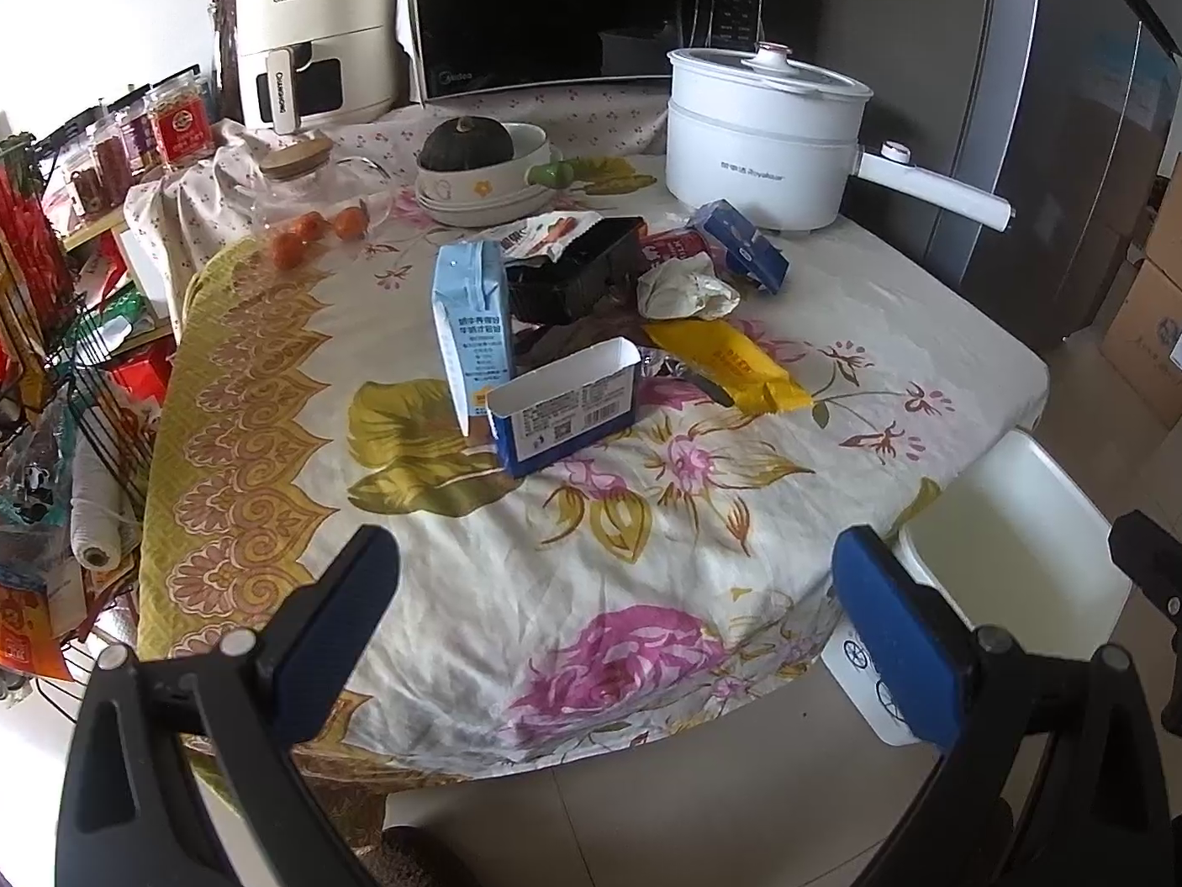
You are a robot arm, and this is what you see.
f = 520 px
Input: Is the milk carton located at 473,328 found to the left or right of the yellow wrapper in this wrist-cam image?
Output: left
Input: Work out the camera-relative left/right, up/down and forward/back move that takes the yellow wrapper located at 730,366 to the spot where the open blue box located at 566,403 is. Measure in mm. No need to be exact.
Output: 107 mm to the left, 24 mm down, 67 mm back
